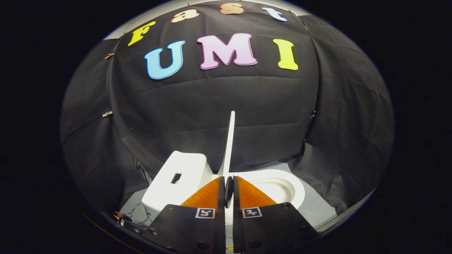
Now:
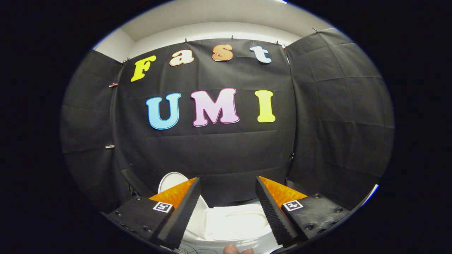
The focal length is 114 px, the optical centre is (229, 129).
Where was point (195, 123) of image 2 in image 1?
[202, 66]
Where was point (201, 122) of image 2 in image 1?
[210, 65]
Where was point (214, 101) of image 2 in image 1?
[225, 43]
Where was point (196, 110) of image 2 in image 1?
[204, 53]
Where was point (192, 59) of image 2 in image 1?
[197, 14]
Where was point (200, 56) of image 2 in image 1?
[206, 11]
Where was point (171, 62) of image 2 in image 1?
[173, 20]
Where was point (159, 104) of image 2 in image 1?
[159, 54]
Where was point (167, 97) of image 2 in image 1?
[169, 46]
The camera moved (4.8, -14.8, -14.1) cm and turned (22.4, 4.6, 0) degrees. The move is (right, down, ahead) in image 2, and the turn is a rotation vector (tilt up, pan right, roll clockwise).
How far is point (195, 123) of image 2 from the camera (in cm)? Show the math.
In image 1: (202, 66)
Lens distortion: too large to triangulate
Depth by eye: about 91.5 cm
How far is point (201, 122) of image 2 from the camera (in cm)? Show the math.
In image 1: (210, 65)
Lens distortion: too large to triangulate
Depth by eye: about 92.1 cm
